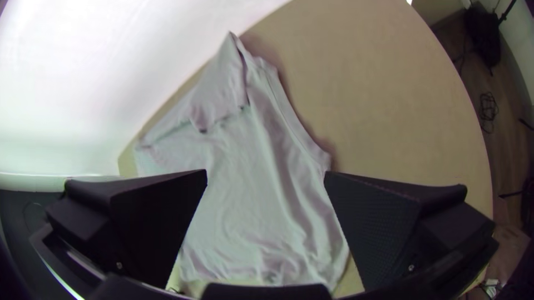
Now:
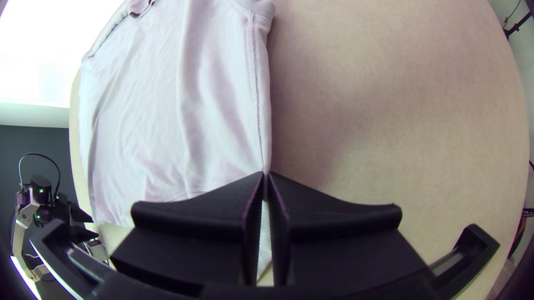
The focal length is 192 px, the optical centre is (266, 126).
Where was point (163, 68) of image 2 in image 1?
[259, 186]
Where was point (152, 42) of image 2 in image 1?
[238, 163]
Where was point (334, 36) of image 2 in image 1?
[366, 170]
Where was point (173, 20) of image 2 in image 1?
[254, 149]
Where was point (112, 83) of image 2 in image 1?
hidden
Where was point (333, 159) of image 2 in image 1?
hidden
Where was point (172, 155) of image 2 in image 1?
[280, 235]
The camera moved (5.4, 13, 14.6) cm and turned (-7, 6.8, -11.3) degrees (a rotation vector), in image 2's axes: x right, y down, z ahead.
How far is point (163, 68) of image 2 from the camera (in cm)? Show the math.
In image 1: (259, 186)
Lens distortion: too large to triangulate
Depth by eye ≈ 20.1 cm
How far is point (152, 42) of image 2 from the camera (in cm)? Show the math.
In image 1: (238, 163)
Lens distortion: too large to triangulate
Depth by eye ≈ 21.5 cm
